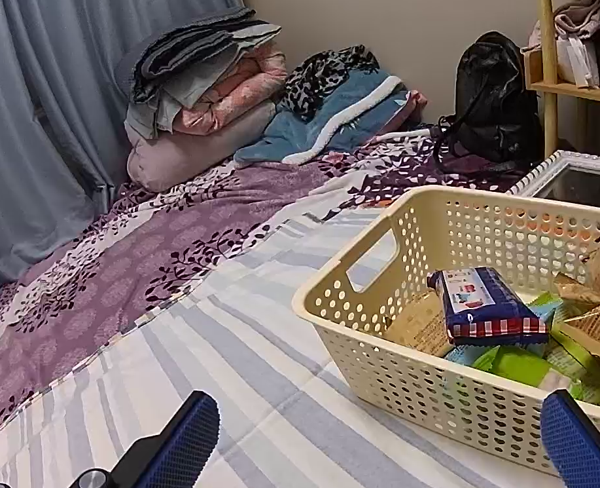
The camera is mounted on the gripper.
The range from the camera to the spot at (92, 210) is one hundred thirty-eight centimetres.
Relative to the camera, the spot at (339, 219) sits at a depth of sixty-seven centimetres.
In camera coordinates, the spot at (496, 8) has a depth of eighty-five centimetres.
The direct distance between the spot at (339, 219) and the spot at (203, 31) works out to ninety-three centimetres.
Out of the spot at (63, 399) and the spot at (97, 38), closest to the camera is the spot at (63, 399).
